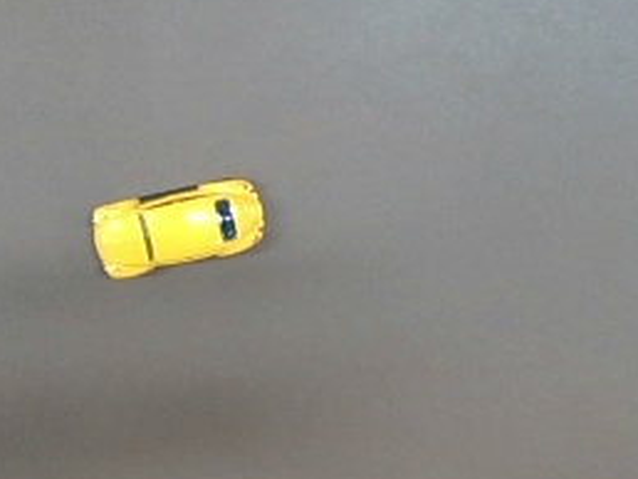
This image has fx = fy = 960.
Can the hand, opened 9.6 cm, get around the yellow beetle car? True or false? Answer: true
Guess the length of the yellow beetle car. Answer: 10.5 cm
